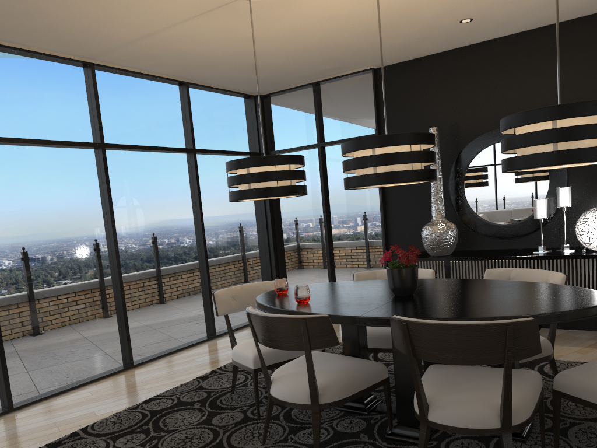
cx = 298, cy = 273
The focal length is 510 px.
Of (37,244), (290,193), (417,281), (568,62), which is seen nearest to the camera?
(417,281)

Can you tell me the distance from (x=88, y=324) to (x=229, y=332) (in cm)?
152

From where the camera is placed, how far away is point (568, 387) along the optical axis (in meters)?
2.45

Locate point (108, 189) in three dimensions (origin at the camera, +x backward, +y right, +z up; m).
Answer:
(-4.57, -1.69, 0.74)

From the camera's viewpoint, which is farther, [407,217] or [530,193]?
[407,217]

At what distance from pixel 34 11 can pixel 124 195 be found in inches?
68.8

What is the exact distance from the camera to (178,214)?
5.31m

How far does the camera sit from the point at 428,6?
3.83 meters

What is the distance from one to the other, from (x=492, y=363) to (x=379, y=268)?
3664mm

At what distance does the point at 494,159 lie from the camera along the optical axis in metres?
4.92

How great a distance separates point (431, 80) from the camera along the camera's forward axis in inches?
203

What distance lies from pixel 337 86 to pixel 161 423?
13.4 ft

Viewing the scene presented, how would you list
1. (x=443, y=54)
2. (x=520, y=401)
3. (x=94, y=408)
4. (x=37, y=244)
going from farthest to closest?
(x=443, y=54), (x=37, y=244), (x=94, y=408), (x=520, y=401)

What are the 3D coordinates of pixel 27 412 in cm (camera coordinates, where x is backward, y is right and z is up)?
(-387, -204, -104)

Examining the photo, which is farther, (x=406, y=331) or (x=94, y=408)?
(x=94, y=408)

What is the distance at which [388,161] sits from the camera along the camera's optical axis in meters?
2.74

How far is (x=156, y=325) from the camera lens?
5.07m

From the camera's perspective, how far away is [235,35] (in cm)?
409

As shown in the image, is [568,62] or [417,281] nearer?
[417,281]

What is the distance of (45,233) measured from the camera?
416 cm

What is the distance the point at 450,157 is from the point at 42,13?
3.71 m

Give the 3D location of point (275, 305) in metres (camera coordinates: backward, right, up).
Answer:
(-3.07, -0.14, -0.19)

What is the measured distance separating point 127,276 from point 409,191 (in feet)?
9.79
